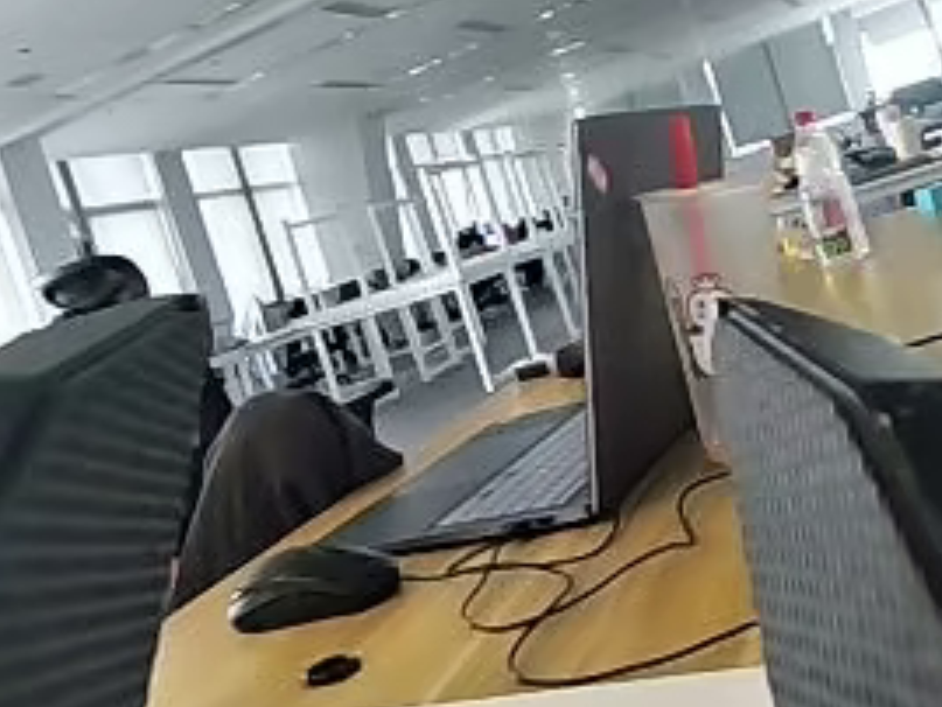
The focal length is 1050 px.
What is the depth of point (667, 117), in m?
0.661
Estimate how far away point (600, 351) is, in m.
0.622
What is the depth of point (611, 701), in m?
0.399
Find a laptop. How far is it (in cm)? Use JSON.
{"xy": [474, 505], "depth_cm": 72.0}
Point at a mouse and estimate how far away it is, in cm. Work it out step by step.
Pixel: (320, 582)
Endpoints: (233, 600), (394, 566)
Span in pixels = √((394 - 233)² + (600 - 566)²) = 165 px
Actual span ≈ 10.2 cm
Depth = focal length × actual span / span in pixels = 1050 × 10.2 / 165 = 64.9 cm
